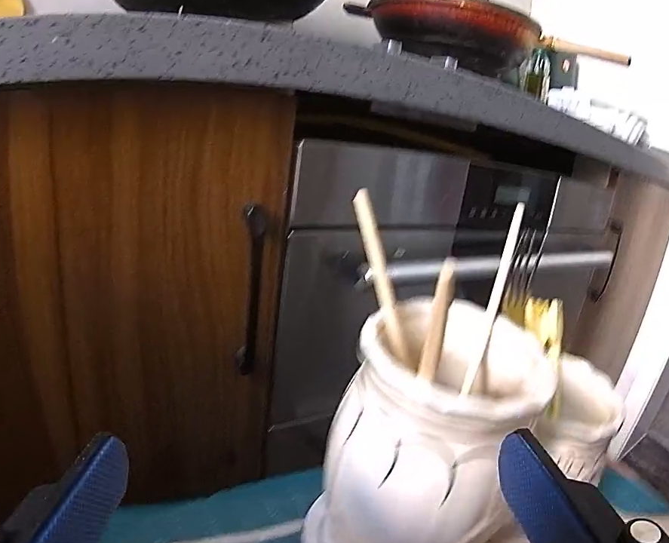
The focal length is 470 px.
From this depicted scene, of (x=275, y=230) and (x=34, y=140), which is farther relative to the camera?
(x=275, y=230)

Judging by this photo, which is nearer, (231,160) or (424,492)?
(424,492)

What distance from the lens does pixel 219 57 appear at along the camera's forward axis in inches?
10.85

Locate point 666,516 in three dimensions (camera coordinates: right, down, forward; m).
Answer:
(0.281, 0.194, 0.270)

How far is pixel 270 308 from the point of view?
1.320ft

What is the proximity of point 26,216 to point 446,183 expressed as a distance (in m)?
0.382

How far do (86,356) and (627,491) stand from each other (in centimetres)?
46.1

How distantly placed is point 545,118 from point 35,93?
0.492 m

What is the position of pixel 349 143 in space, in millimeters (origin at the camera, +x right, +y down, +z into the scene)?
(14, -111, 393)

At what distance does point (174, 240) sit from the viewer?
335mm

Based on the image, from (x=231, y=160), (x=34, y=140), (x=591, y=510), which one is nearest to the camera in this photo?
(x=591, y=510)

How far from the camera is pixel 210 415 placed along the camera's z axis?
411 millimetres

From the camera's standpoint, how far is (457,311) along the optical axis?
21.4 cm

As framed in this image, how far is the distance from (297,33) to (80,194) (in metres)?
0.188

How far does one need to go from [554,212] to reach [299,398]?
0.426m

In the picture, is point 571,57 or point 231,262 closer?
point 231,262

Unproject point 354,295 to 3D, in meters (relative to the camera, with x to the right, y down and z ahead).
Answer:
(0.020, 0.023, 0.452)

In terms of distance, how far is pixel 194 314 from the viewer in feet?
1.204

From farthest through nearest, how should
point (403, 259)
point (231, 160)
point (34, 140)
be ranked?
point (403, 259) → point (231, 160) → point (34, 140)

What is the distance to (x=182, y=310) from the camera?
0.360 metres

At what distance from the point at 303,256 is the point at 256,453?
219 millimetres

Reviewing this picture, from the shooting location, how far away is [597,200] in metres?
0.653

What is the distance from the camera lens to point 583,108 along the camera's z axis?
0.781 meters
